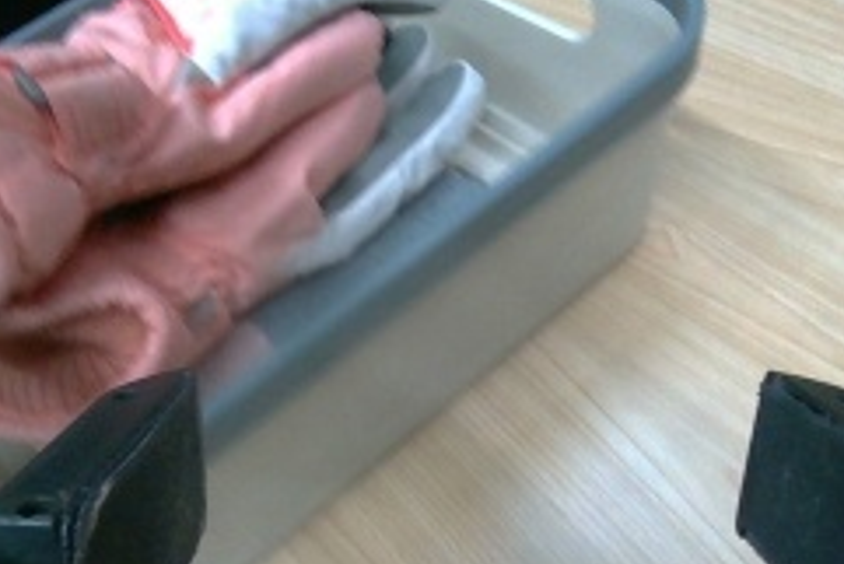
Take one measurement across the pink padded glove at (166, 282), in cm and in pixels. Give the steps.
True size ≈ 4.9 cm
Edges: (133, 210), (199, 353)
Size in the image = √((199 - 133)² + (353 - 210)²) = 157 px
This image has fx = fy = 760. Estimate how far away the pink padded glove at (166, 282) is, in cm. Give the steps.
Depth = focal length · true size / size in the image = 760 · 4.9 / 157 = 23.7 cm
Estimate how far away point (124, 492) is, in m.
0.073
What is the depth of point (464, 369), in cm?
24.9
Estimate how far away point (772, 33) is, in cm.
33.1
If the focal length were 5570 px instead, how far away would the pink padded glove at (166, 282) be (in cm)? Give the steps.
Depth = focal length · true size / size in the image = 5570 · 4.9 / 157 = 173.8 cm
